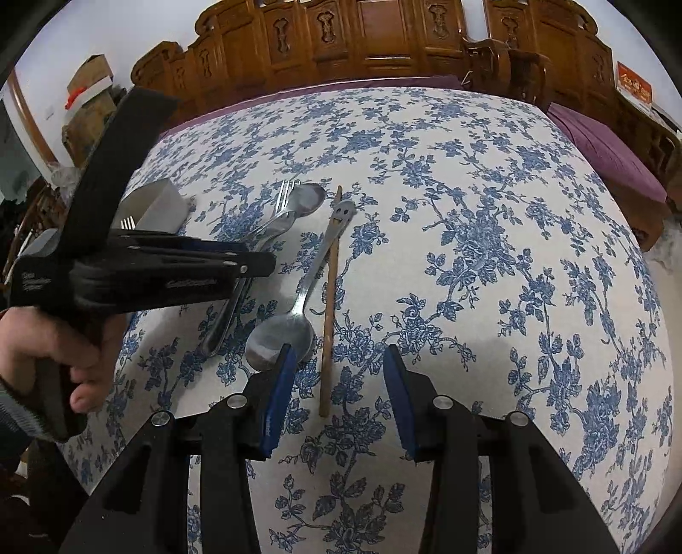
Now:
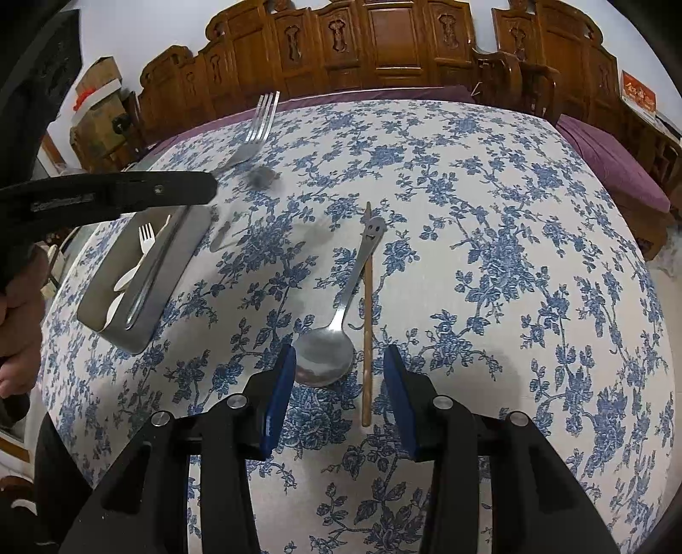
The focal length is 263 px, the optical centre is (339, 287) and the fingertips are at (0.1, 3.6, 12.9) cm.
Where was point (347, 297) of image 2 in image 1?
[310, 281]
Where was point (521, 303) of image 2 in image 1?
[499, 287]
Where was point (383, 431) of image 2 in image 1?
[342, 422]
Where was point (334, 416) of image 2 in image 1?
[292, 405]
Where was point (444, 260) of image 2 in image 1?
[415, 242]
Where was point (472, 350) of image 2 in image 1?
[442, 337]
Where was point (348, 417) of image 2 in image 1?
[305, 406]
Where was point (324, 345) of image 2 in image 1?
[284, 331]
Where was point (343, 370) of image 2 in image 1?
[300, 356]
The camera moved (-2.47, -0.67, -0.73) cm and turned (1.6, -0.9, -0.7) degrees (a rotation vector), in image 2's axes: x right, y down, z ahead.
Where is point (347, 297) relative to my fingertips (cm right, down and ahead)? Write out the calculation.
Same point in image 1: (310, 281)
Lens distortion: small
Without the rotation = (310, 281) rotated by (-1.6, 0.9, 0.7) degrees = (314, 288)
Shift in x = 314 − 347 = -33 px
Pixels from centre = 314 − 339 = -25 px
Depth = (focal length × move right − pixels from centre × move ahead) ÷ shift = (263 × (-2.47) − (-25) × (-0.73)) ÷ (-33) = (-649.61 − 18.25) ÷ (-33) = -667.86 ÷ (-33) = 20.2 cm
Right of the camera = (x − centre x) × depth ÷ focal length = (347 − 339) × 20.2 ÷ 263 = 0.6 cm
Down from the camera = (y − centre y) × depth ÷ focal length = (297 − 287) × 20.2 ÷ 263 = 0.8 cm
From the fingertips = (right, down, depth) − fingertips = (0.6, 0.8, 20.2) − (0.1, 3.6, 12.9) = (0.5, -2.8, 7.3) cm
Would the fingertips close on that exact spot? no
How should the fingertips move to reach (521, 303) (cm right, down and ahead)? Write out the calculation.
Same point in image 1: (499, 287)
Lens distortion: too large to triangulate
Depth by eye ≈ 17.1 cm
Right of the camera ≈ 14.3 cm
Down from the camera ≈ 1.3 cm
From the fingertips = (right, down, depth) − fingertips = (14.3, 1.3, 17.1) − (0.1, 3.6, 12.9) = (14.2, -2.3, 4.2) cm
Would the fingertips close on that exact spot? no
